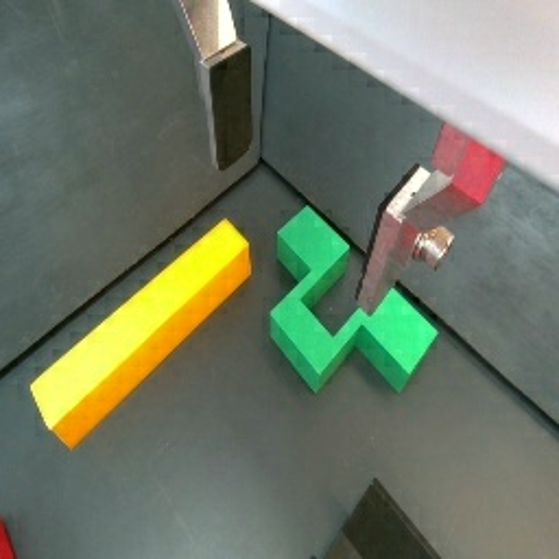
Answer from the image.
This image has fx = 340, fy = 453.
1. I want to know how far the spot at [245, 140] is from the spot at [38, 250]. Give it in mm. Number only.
240
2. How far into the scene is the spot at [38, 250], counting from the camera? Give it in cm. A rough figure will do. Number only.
31
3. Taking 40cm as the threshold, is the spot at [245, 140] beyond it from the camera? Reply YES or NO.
NO
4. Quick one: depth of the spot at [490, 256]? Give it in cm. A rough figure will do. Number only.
27
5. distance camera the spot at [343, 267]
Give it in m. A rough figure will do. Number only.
0.35
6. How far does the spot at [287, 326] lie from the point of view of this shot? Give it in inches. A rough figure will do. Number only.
12
